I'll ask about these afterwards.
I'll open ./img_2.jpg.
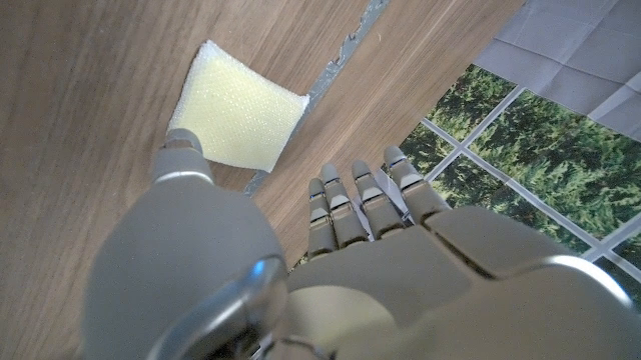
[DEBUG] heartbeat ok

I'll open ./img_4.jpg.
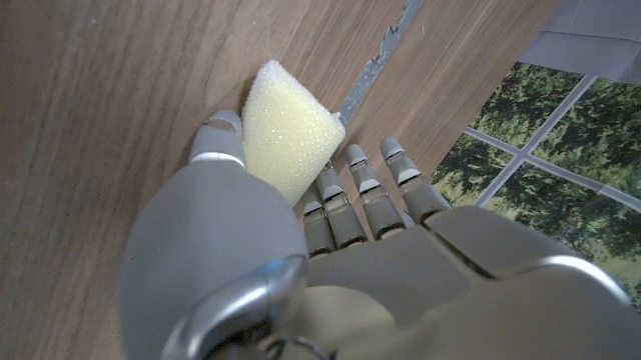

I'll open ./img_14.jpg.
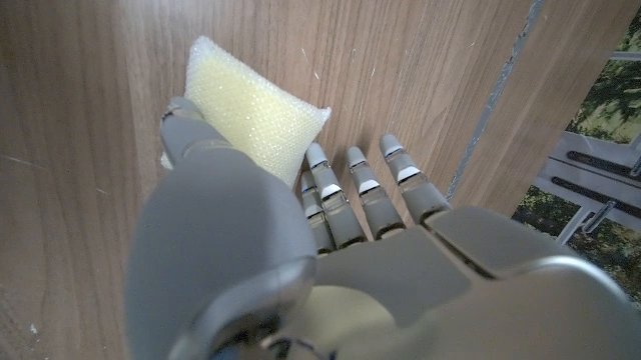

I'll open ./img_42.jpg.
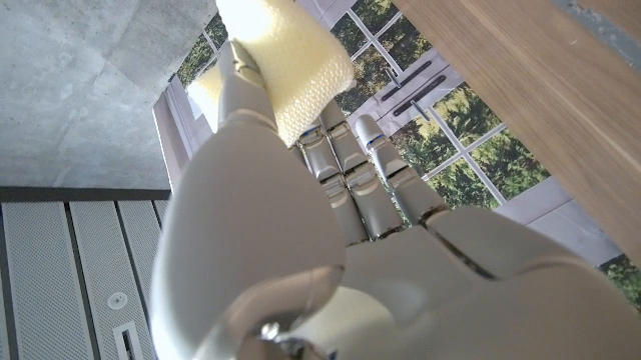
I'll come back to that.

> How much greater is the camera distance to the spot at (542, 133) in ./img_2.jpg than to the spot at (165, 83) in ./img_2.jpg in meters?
About 0.173 metres.
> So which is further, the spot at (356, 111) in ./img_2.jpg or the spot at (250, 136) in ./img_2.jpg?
That's the spot at (356, 111) in ./img_2.jpg.
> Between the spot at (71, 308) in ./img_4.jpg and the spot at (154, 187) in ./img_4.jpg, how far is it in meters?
It comes to 0.092 metres.
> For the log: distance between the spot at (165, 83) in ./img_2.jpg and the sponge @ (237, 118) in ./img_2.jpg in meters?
0.048 metres or so.
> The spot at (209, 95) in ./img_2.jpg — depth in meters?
0.151 metres from the camera.
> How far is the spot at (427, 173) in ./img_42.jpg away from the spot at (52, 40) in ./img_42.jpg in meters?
Close to 1.117 metres.
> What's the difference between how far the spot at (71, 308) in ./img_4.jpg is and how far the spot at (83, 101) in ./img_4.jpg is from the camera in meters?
The spot at (71, 308) in ./img_4.jpg is farther by 0.045 metres.
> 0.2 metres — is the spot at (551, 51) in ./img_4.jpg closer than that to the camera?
no
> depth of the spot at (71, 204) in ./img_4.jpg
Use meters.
Depth: 0.112 metres.
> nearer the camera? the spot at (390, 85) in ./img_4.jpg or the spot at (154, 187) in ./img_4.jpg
The spot at (154, 187) in ./img_4.jpg is in front.
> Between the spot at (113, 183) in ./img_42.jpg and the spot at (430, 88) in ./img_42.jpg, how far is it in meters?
Just about 1.579 metres.
